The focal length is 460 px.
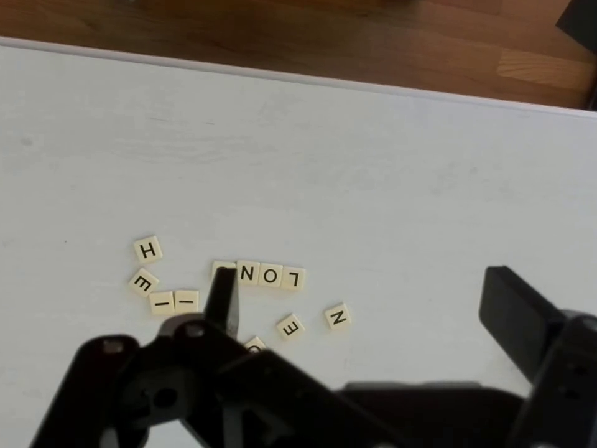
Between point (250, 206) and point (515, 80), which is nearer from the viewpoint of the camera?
point (250, 206)

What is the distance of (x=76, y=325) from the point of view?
365 millimetres

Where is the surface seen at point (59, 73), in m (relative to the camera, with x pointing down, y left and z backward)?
(-0.109, 0.173, -0.323)

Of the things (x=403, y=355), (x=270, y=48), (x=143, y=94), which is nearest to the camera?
(x=143, y=94)

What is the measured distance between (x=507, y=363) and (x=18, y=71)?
46.2cm

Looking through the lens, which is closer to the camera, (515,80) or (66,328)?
(66,328)

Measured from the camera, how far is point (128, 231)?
0.353 m

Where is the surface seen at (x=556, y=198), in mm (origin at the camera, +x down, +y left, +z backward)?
(-21, -212, -387)

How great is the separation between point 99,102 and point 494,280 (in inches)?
11.61

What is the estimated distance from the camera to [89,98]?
1.078 ft

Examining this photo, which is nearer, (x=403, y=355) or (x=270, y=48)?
(x=403, y=355)

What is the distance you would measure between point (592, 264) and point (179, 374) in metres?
0.407

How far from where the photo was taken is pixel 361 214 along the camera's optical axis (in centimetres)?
37.1

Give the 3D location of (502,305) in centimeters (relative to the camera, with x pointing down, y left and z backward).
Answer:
(2.6, -6.6, -15.1)

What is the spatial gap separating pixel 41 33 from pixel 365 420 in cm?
103.9

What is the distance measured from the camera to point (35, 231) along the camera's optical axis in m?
0.345

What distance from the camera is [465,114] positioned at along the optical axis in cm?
36.3

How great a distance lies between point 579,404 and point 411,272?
0.306 metres

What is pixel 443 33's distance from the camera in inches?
37.79

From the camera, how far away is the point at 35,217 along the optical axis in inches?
13.47

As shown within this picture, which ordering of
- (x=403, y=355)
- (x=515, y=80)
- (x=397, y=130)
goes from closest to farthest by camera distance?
1. (x=397, y=130)
2. (x=403, y=355)
3. (x=515, y=80)

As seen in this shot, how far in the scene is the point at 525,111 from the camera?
1.208ft

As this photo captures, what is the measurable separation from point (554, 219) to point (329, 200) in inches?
7.52
